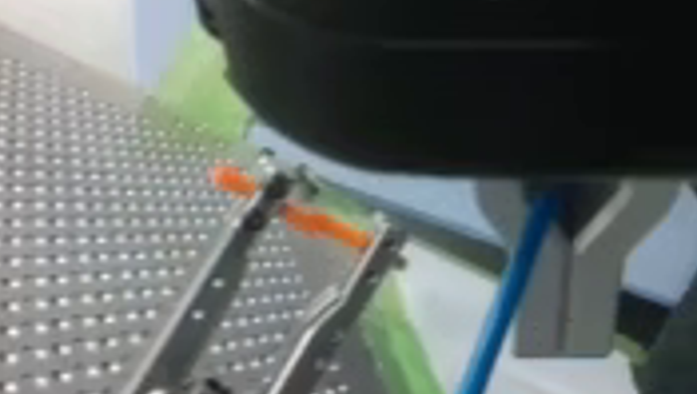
How far does the camera sit from the point at (221, 356)? I need it in centimeters.
Answer: 54.4 cm
Measure how far the point at (683, 340) and the point at (364, 260) are from each other. I need it in centimeters.
Answer: 72.2 cm
Is the point at (145, 37) in front of the point at (364, 260), as seen from the camera?
Answer: No
does the camera sit more than 58 cm from the point at (683, 340)
Answer: Yes
Give me the direct distance from the point at (121, 165) to the point at (145, 37). I need it in centimeters.
Answer: 27.9 cm
Please compare the point at (197, 61) and the point at (121, 165) and say which is nearer to the camera.
Answer: The point at (121, 165)
How far is the point at (392, 348) from where the picture was taken? I need it in centimeters.
Answer: 67.1 cm
What's the distance between the point at (197, 61) and the point at (221, 356)? I need it in centimeters.
Answer: 39.8 cm
